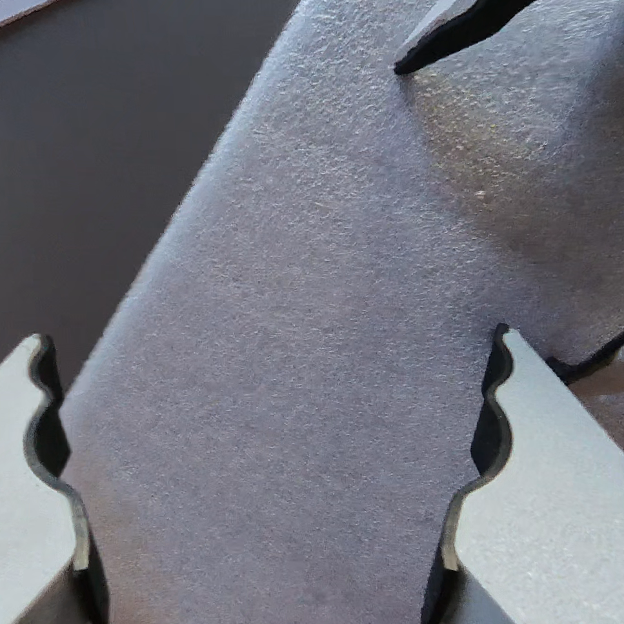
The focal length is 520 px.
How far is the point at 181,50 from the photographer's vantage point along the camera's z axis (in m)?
0.169

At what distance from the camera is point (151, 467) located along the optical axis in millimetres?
150

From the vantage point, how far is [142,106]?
0.547 feet

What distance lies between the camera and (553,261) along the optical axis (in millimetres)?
154

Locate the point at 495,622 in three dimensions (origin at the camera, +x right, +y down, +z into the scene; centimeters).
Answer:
(2.2, 3.8, 6.1)

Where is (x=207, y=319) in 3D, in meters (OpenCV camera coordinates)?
(-0.032, 0.003, 0.156)

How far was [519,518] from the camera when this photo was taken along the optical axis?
0.249 feet

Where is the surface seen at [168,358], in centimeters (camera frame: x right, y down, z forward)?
(-4.4, 1.5, 15.5)

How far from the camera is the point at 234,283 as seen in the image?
0.515ft

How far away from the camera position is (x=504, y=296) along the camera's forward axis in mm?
153

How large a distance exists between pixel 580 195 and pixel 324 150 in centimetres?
7.3

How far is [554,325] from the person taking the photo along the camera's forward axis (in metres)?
0.151

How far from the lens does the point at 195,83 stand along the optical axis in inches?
6.57

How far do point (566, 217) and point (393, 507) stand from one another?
0.312 feet
